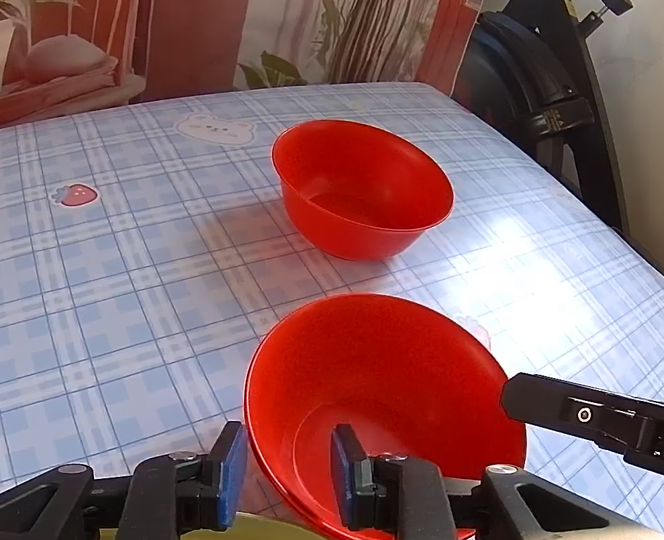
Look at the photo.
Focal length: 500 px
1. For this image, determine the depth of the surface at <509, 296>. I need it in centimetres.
34.7 centimetres
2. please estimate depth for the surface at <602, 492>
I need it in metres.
0.250 metres
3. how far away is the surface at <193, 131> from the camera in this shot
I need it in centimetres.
39.6 centimetres
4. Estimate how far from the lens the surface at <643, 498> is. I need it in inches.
10.0 inches
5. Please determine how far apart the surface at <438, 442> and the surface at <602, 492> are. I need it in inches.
5.5 inches
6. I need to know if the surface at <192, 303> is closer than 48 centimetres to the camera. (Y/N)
Y
